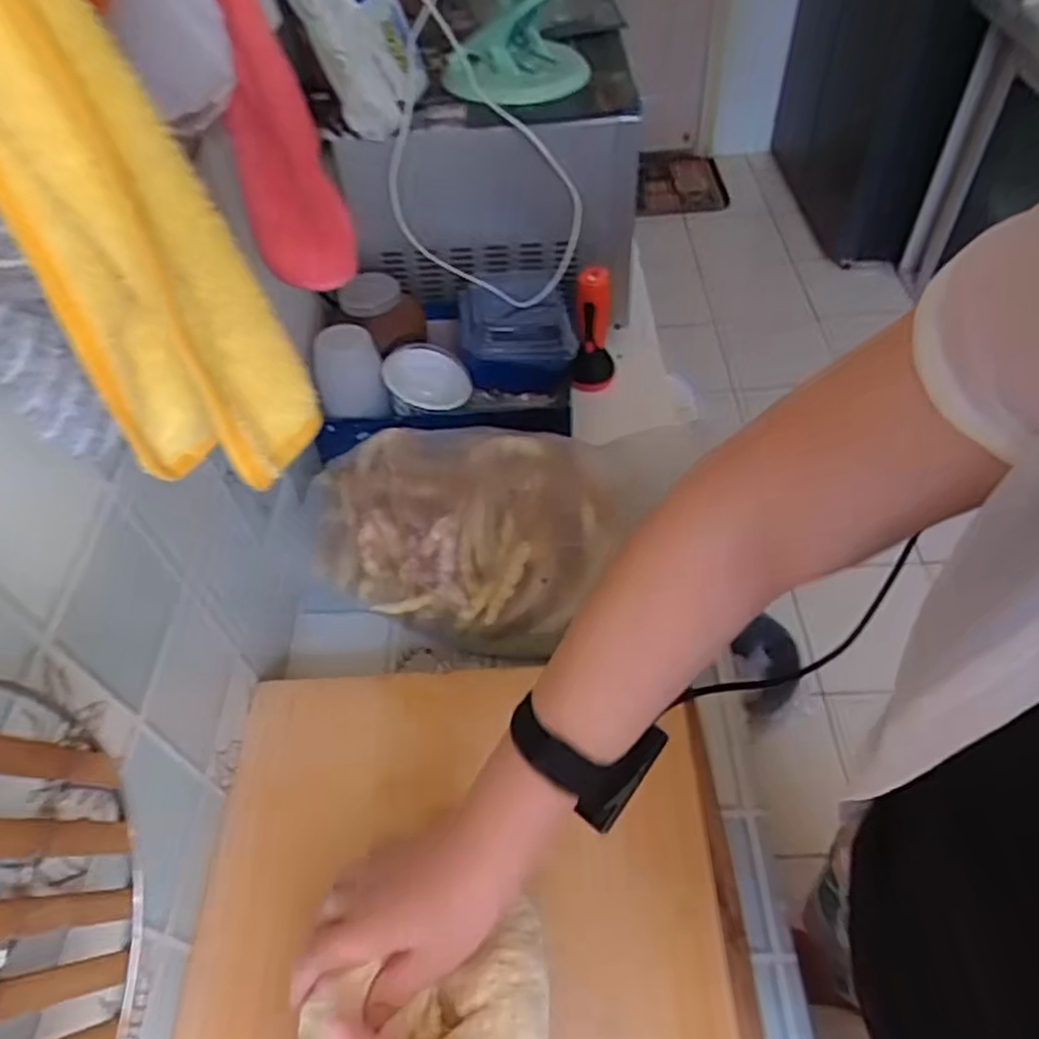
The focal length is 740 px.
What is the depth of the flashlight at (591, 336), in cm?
88.6
